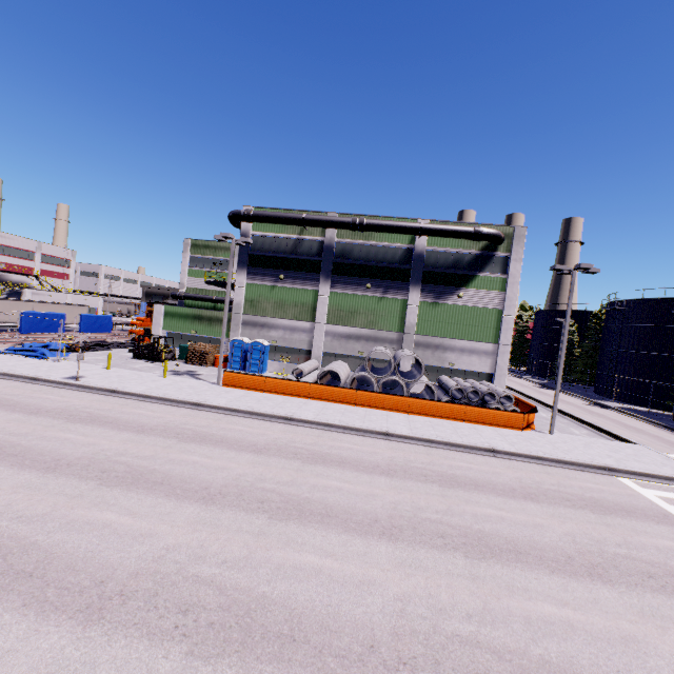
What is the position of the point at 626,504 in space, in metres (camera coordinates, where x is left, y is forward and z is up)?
(-10.46, 12.20, -6.08)

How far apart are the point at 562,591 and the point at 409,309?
2359 cm

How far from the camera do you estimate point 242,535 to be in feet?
26.4

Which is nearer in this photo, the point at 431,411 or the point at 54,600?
the point at 54,600

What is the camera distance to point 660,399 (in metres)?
36.4

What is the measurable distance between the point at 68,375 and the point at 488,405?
89.7 ft

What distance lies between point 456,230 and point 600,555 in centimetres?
2365

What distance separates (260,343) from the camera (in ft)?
96.9

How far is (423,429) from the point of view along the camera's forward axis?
17969 mm

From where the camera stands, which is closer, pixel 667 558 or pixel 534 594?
pixel 534 594

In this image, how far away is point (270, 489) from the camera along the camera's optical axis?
10352 millimetres

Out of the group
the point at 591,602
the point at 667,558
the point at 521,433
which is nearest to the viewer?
the point at 591,602

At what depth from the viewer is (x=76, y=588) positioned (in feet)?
19.9

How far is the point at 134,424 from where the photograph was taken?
14383mm

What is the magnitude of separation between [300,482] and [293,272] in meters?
23.0

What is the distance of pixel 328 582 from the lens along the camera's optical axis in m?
6.88

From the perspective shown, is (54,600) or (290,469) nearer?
(54,600)

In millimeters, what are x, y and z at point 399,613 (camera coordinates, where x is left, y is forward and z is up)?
(-1179, 6340, -5201)

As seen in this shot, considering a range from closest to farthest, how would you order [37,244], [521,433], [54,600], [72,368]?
[54,600] → [521,433] → [72,368] → [37,244]

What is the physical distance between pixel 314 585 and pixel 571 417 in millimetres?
28147

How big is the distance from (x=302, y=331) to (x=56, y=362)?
1835cm

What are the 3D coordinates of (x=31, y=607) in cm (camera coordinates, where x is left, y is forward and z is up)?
(509, 561, -449)

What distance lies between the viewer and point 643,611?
23.4 ft
